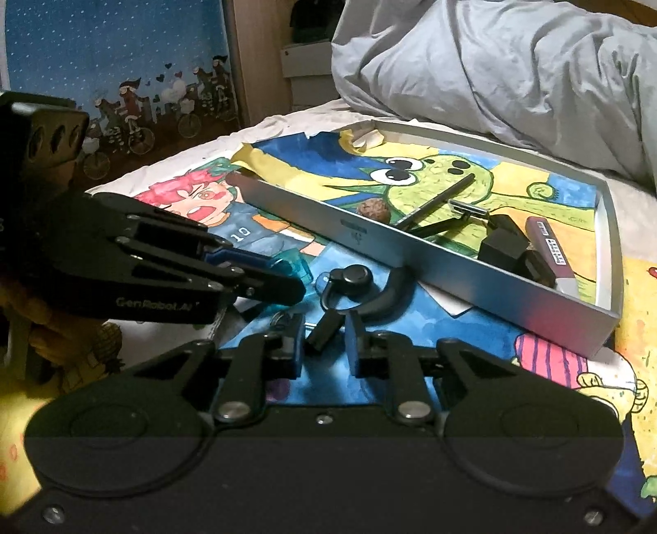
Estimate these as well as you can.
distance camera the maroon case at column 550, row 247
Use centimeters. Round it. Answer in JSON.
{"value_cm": 18}

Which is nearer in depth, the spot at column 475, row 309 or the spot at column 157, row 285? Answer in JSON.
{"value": "spot at column 157, row 285"}

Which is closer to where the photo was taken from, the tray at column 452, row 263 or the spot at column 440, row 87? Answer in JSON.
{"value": "tray at column 452, row 263"}

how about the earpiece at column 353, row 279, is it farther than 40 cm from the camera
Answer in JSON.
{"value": false}

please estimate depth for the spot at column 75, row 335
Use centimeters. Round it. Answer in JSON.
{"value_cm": 13}

